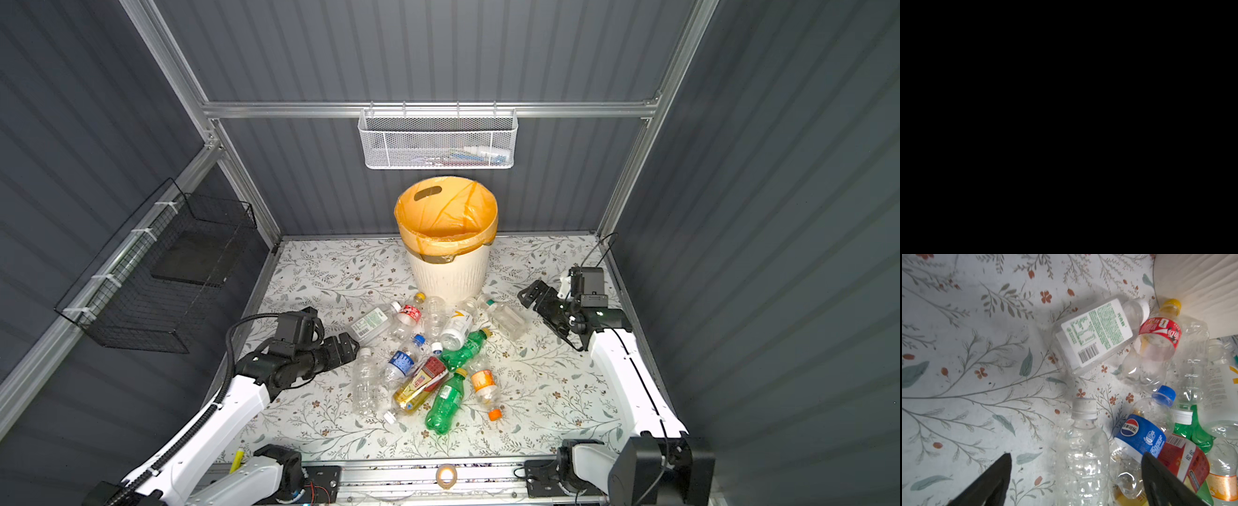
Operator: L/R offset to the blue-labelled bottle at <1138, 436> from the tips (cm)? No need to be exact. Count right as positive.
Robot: 8
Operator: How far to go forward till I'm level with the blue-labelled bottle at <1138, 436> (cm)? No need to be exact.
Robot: 7
